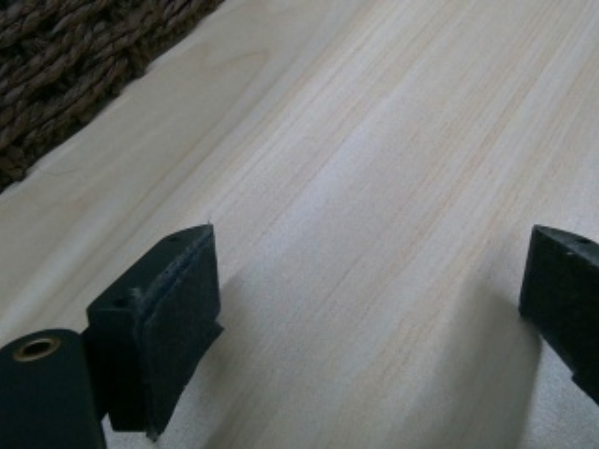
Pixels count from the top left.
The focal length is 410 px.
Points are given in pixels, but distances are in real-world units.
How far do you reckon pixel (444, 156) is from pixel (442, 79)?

0.034 m

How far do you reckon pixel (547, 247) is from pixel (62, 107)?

0.136 m

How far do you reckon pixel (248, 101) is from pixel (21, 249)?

0.079 m

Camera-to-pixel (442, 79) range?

0.139 m

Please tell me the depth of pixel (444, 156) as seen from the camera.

0.124 m

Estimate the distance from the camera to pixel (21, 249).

0.118 m

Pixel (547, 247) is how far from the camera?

0.079 m

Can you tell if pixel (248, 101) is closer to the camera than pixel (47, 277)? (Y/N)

N

